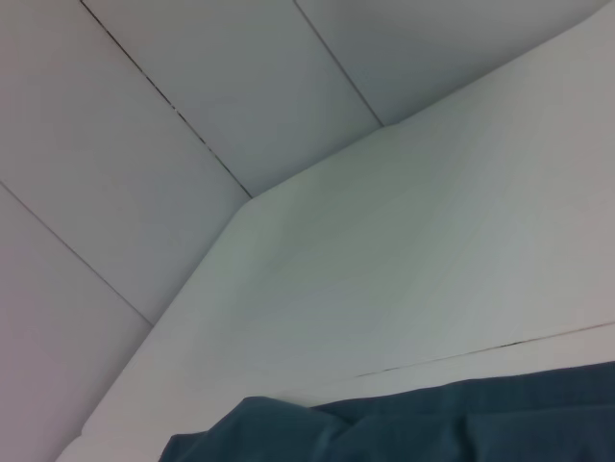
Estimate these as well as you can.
1. Can you tell how far the pale panelled wall at column 193, row 96 is from the camera?
112 cm
2. Work out how far the blue shirt at column 432, row 423 is from the camera's viewpoint.
41 cm
3. I want to know how far the blue shirt at column 432, row 423 is from the point at column 348, row 123.
70 cm
4. Could you estimate how far the point at column 49, row 389 is from the camera?
89 cm
